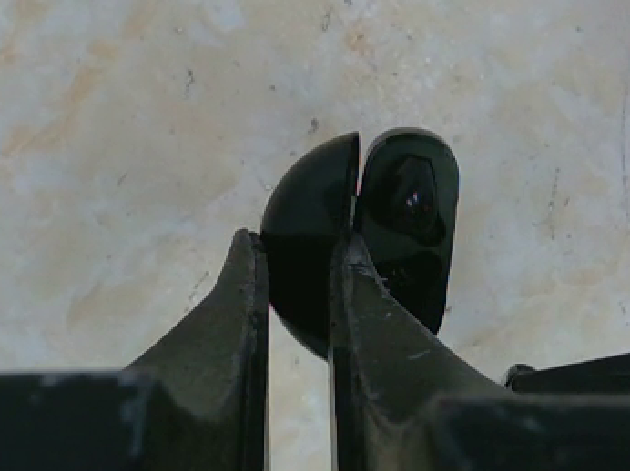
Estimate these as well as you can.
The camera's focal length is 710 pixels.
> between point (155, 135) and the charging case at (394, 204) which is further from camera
point (155, 135)
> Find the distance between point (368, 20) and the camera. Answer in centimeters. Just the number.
29.0
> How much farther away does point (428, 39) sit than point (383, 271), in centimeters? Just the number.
14.9
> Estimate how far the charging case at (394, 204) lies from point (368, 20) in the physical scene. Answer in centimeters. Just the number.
16.6
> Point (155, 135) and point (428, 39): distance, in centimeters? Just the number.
12.2
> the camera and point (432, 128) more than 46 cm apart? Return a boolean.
false
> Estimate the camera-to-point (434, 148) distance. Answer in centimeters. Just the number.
15.1
